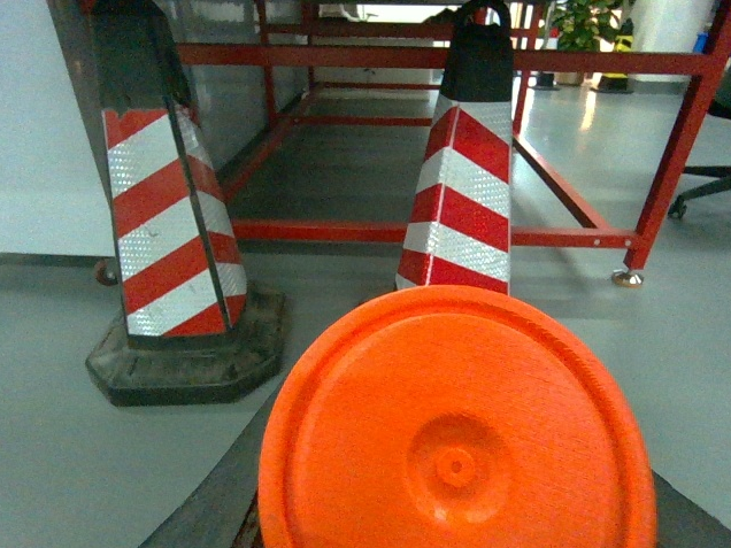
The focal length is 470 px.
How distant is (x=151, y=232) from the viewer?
0.783 meters

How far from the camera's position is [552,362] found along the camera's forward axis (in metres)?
0.062

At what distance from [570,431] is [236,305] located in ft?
2.930

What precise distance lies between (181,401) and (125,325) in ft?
0.567

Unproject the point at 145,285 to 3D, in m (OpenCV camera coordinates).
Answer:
(-0.388, 0.020, 0.819)

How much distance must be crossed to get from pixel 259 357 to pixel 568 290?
0.820m

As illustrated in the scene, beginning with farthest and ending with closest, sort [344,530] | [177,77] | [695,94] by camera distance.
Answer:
[695,94] > [177,77] > [344,530]

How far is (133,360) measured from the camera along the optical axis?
2.819ft

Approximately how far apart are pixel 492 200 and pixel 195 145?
0.517 meters

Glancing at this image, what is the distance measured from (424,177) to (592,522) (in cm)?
84.6

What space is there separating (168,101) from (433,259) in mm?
502

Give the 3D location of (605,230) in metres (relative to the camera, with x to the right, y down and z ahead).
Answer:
(0.631, -0.116, 1.205)

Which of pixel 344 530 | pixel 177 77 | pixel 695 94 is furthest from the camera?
pixel 695 94

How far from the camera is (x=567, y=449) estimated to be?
61 millimetres

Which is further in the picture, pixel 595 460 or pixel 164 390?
pixel 164 390

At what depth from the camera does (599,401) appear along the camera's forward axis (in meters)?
0.062

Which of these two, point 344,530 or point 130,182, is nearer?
point 344,530

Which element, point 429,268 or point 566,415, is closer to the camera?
point 566,415

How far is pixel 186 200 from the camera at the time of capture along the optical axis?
2.518ft

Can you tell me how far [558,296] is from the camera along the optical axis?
3.883ft

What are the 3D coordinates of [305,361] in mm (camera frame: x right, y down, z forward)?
(-9, 13, 66)

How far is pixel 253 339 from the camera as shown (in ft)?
3.017

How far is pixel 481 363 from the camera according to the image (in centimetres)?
6.2
